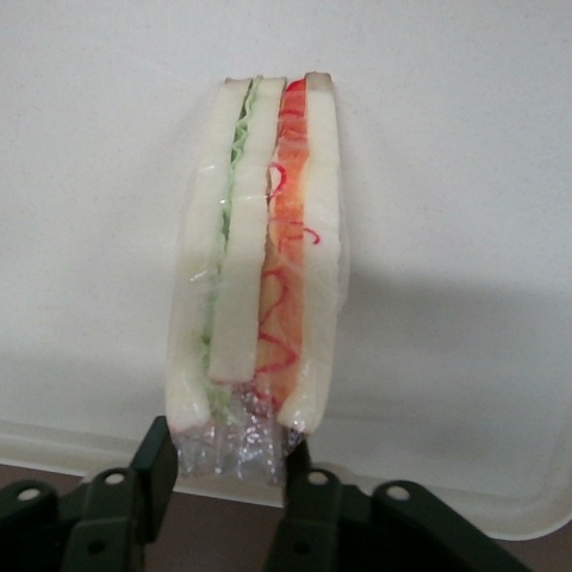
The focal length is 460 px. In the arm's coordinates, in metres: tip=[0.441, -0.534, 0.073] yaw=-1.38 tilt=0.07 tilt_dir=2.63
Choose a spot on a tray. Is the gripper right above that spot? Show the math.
Tray: at (43, 124)
Going straight down, the gripper lands at: (246, 366)
Error right in the image ~ -0.090 m
Error up in the image ~ 0.115 m
Image right, in the arm's axes = (cos(yaw), sin(yaw)) = (cos(-1.38), sin(-1.38)) = (0.190, -0.982)
Image up, in the arm's axes = (-sin(yaw), cos(yaw)) = (0.982, 0.190)
Move = error right * image right + error up * image up = -0.090 * (0.190, -0.982) + 0.115 * (0.982, 0.190) = (0.096, 0.110) m
New position = tip + move = (0.441, -0.534) + (0.096, 0.110) = (0.537, -0.424) m
Distance to move = sqrt(0.096**2 + 0.110**2) = 0.146 m
Lined up (within 0.02 m)? 0.146 >= 0.02, so no
